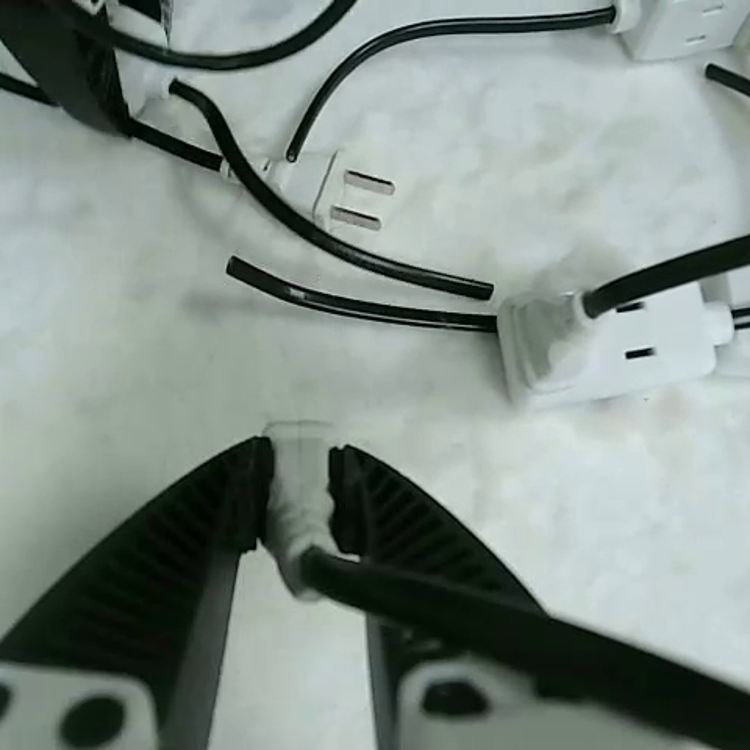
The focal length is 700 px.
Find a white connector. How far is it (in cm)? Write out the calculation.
Position in the image: (563, 358)
Opposite edges: (503, 355), (731, 323)
Span in the image = √((731 - 503)² + (355 - 323)²) = 230 px
Actual span ≈ 5.9 cm
Depth = focal length · actual span / span in the image = 700 · 5.9 / 230 = 18.0 cm
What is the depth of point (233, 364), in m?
0.203
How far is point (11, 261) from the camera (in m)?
0.215
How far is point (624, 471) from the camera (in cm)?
19.1
